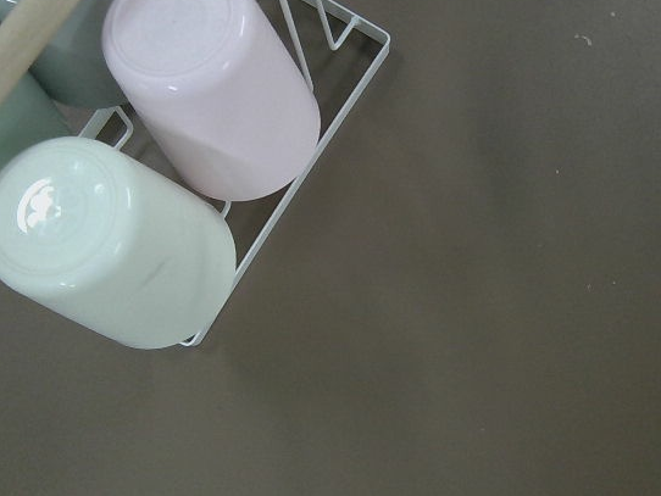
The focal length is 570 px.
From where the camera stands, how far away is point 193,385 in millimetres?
333

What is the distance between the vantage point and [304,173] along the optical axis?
0.350 meters

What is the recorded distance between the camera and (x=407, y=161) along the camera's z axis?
1.151 feet

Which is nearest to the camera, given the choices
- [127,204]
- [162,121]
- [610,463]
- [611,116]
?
[127,204]

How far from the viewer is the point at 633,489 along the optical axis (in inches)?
12.41

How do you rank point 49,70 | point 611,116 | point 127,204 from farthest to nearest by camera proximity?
point 611,116, point 49,70, point 127,204

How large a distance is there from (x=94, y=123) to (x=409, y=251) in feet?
0.675

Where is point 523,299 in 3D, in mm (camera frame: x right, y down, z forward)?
(115, 31, 335)

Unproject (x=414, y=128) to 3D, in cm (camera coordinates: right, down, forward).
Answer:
(5.2, -7.5, 35.4)

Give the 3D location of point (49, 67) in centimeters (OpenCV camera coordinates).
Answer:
(-11.6, -7.4, 23.9)

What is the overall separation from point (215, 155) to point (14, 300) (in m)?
0.197

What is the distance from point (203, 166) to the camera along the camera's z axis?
0.235 metres

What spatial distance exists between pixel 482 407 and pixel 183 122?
22.9cm

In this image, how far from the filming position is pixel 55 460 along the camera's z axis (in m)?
0.328

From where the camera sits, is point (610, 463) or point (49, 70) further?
point (610, 463)

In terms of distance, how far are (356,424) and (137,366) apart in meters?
0.133

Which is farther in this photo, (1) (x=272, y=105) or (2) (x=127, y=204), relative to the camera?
(1) (x=272, y=105)

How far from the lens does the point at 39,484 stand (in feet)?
1.071

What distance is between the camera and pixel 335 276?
0.341 m

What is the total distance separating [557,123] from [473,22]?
85 mm

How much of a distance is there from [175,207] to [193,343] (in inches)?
5.54

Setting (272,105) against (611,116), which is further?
(611,116)

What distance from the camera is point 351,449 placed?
32.4 centimetres
